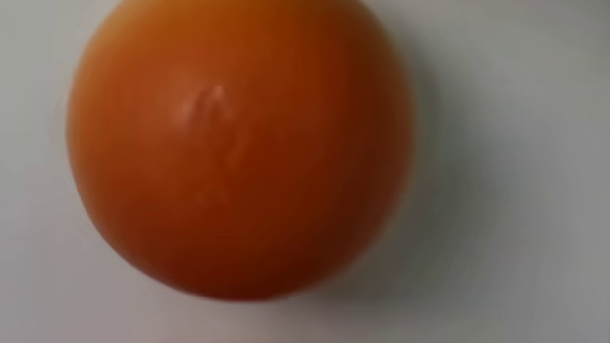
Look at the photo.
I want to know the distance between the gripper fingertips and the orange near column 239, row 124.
5.5 cm in a straight line.
